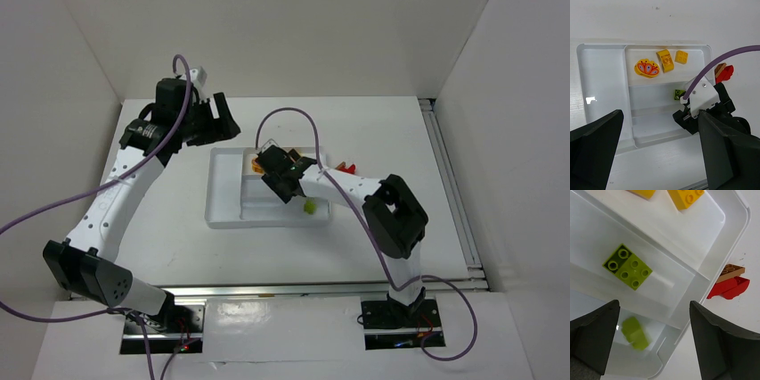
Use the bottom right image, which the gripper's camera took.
### What's the along-axis gap between the gripper tips and the brown brick located at <730, 274>? Measure in inches.
Approximately 3.3 in

### What's the distance between the gripper's fingertips and the small lime brick located at <635, 333>? Measure in inches.
Approximately 2.7 in

### Estimate the left/right move needed to align the gripper with the brown brick located at <730, 274>. Measure in inches.
4.5 in to the right

